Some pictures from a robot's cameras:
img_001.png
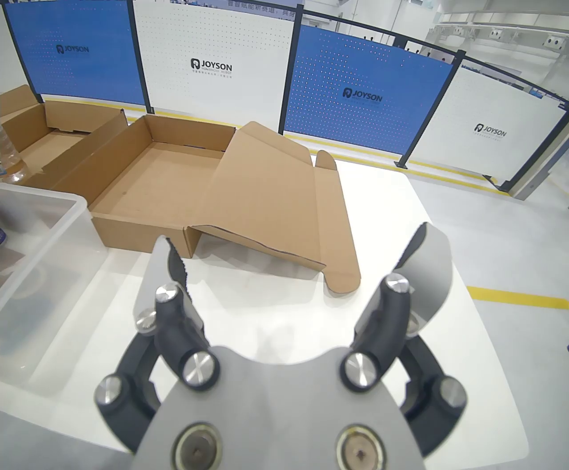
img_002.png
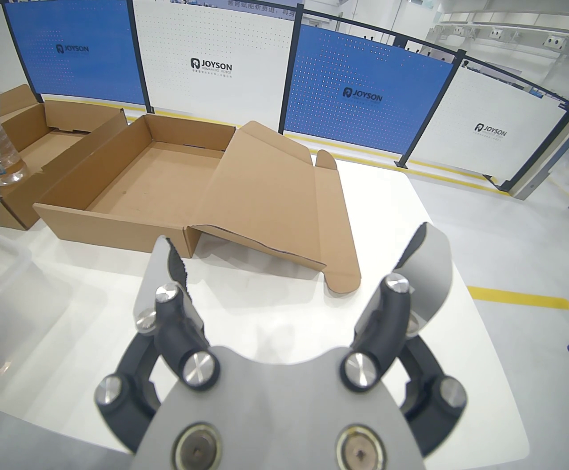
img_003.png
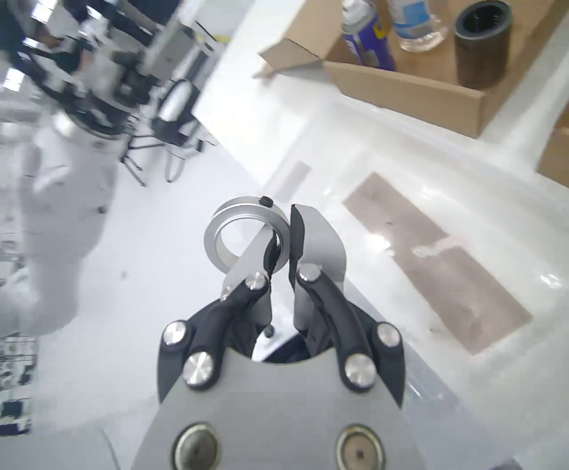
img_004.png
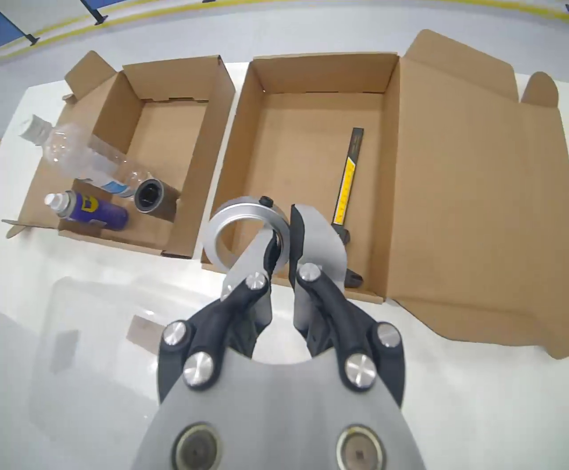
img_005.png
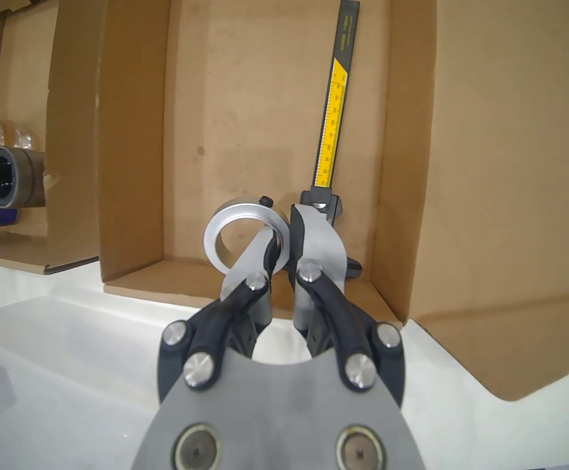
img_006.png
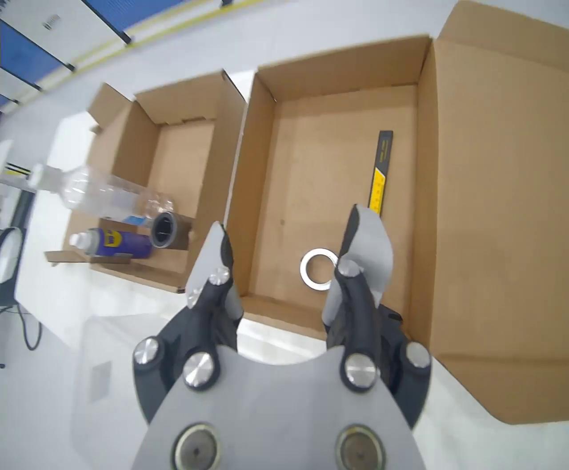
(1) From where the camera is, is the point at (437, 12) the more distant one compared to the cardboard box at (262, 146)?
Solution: Yes.
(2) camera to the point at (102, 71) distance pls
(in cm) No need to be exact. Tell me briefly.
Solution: Looks like 246 cm.
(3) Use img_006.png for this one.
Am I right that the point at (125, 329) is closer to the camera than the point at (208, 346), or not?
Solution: No.
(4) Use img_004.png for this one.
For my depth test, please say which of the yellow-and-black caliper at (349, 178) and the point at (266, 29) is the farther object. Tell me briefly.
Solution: The more distant is the point at (266, 29).
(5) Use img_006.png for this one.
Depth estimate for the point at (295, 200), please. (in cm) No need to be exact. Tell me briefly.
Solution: It's about 30 cm away.
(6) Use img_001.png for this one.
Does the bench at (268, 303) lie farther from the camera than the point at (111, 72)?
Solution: No.
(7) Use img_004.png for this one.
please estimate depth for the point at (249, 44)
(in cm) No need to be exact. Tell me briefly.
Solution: About 150 cm from the camera.
